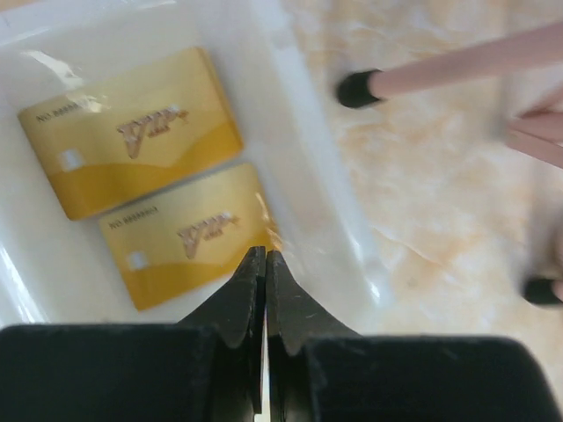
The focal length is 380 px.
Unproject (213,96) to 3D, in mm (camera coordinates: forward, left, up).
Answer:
(180, 33, 55)

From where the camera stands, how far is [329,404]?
0.030 meters

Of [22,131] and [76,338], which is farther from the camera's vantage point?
[22,131]

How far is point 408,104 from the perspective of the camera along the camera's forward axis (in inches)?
9.15

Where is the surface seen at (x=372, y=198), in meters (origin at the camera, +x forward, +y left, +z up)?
(0.231, -0.054, 0.008)

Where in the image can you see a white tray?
(317, 167)

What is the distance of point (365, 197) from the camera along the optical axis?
0.230m

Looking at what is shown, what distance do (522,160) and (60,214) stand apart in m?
0.277

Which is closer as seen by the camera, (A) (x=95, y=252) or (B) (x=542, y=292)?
(A) (x=95, y=252)

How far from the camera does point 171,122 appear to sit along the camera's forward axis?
17.6 cm

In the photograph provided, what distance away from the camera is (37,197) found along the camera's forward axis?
147 mm

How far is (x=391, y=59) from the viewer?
0.746 ft

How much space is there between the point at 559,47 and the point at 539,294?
183 mm

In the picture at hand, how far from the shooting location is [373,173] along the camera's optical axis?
23.0cm

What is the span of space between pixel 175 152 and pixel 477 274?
206 millimetres

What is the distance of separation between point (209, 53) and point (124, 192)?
7.8cm

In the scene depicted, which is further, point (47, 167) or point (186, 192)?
point (186, 192)

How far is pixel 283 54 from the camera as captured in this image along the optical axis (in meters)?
0.135
